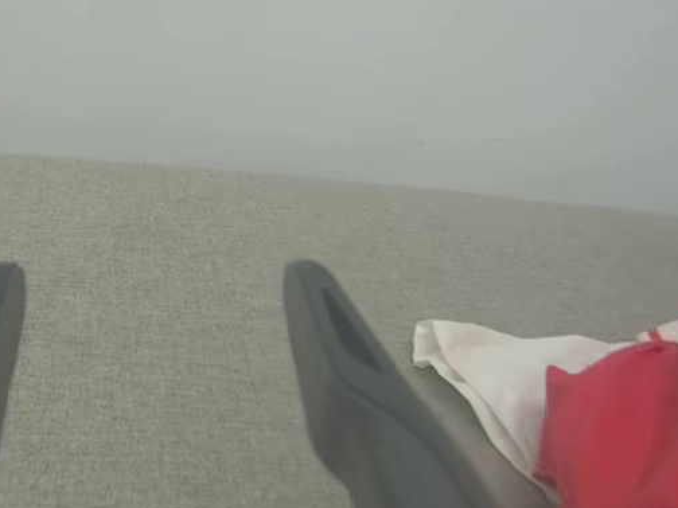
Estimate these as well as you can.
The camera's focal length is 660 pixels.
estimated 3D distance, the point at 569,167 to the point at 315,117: 264 mm.
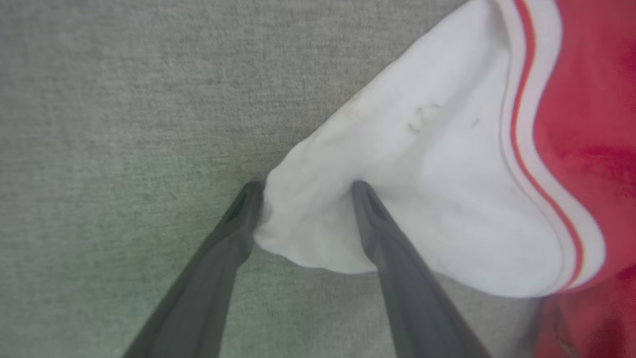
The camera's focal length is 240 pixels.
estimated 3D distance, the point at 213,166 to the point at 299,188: 32 mm.
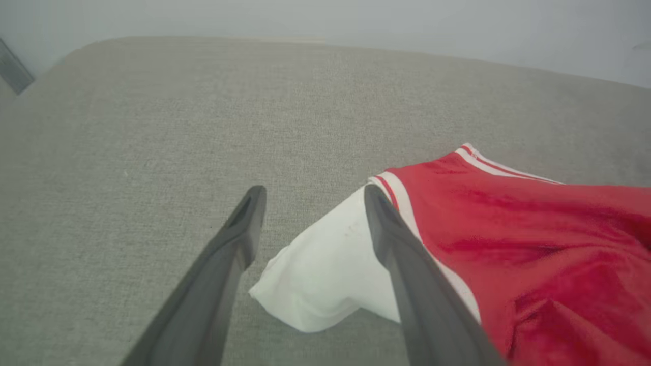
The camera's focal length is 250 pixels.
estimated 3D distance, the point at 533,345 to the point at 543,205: 108 mm.
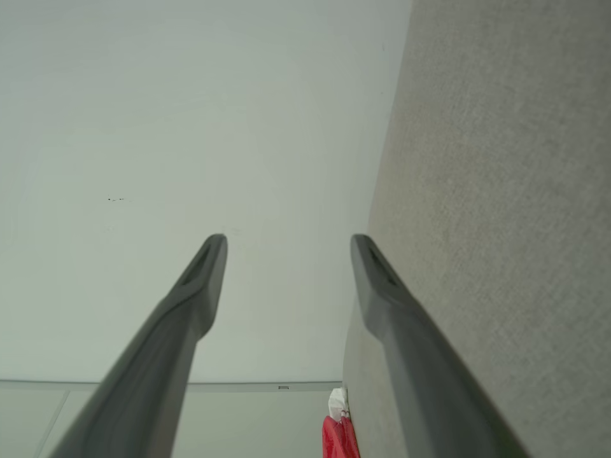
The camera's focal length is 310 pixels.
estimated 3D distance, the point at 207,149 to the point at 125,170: 181 mm.
